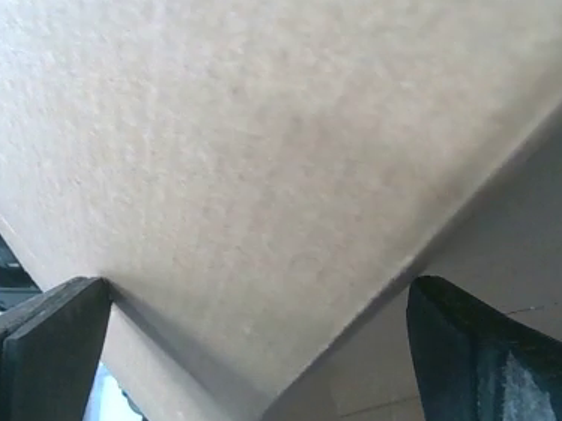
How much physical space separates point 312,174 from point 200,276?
0.157 feet

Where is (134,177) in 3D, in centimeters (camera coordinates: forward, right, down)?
(11.9, -2.9, -0.7)

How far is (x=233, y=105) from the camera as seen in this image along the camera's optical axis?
8.7 cm

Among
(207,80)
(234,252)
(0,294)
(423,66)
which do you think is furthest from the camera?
(0,294)

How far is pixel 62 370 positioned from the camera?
0.113 m

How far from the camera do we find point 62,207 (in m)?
0.157

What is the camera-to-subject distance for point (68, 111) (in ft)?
0.409

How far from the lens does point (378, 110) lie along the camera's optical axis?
71mm

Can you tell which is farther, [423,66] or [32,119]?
[32,119]

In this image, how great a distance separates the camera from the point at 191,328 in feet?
0.461

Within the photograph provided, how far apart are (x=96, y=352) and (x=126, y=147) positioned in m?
0.050

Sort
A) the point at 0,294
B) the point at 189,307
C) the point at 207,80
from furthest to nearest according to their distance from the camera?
the point at 0,294 → the point at 189,307 → the point at 207,80

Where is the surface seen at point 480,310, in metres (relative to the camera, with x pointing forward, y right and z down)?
(0.110, 0.037, 0.019)

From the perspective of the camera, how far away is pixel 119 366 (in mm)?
206

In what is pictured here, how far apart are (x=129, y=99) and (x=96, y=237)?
0.184ft

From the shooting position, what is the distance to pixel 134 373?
0.642 ft

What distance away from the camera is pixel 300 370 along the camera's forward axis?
0.118m

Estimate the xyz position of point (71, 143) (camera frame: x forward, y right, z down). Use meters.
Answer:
(0.131, -0.046, -0.015)

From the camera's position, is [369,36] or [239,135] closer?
[369,36]

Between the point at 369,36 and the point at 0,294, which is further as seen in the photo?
the point at 0,294

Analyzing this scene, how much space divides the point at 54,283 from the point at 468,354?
143mm

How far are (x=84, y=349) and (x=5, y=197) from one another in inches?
3.43
